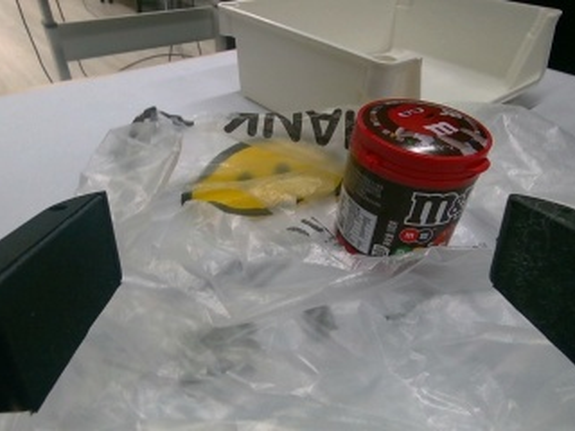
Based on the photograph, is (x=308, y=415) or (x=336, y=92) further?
(x=336, y=92)

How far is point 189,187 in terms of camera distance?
243 millimetres

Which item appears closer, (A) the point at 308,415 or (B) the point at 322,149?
(A) the point at 308,415

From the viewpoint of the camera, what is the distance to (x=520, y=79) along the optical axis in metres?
0.432

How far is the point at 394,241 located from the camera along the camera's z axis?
0.200 metres

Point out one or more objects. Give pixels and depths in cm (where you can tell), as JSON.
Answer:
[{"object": "red-lidded candy jar", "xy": [408, 176], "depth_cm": 17.5}, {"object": "crumpled clear plastic bag", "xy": [274, 304]}, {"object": "white plastic bin", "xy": [401, 45], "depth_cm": 52.7}]

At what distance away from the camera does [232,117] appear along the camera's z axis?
24.7 centimetres

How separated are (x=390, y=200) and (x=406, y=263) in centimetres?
3.9

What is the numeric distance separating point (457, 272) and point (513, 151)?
4.94 inches

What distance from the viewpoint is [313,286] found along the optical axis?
16.9 cm

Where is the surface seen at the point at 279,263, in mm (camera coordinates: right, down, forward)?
(-4, 22, 182)

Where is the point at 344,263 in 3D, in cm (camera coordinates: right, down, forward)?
(2.5, 2.1, 17.2)

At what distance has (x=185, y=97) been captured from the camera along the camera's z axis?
37.9 cm

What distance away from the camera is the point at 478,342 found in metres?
0.172

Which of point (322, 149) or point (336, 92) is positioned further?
point (336, 92)

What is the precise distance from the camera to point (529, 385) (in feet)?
0.518

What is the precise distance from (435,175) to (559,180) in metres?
0.117

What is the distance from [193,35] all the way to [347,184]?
5.227ft
